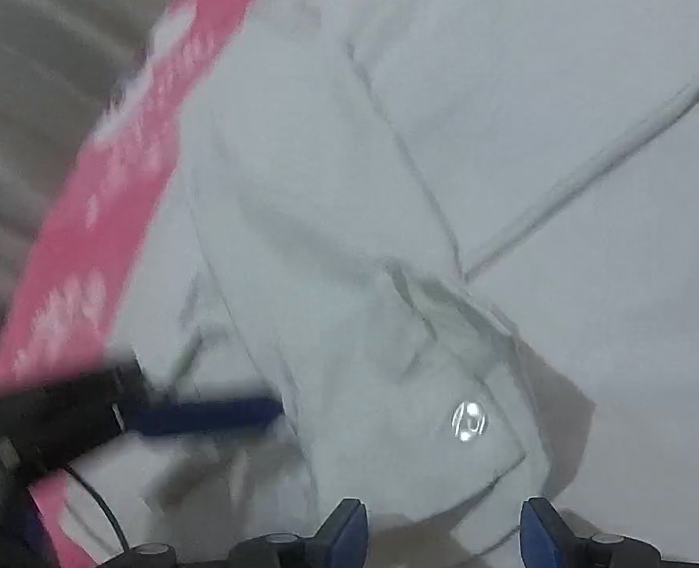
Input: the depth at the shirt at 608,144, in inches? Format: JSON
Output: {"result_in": 7.8}
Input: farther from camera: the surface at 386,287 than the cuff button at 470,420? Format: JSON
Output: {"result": true}
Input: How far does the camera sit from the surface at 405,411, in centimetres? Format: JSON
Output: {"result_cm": 20.1}
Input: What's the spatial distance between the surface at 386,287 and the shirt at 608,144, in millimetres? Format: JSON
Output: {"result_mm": 99}
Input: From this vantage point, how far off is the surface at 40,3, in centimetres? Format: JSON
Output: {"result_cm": 119.5}
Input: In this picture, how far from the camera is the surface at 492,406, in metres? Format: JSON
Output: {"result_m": 0.182}
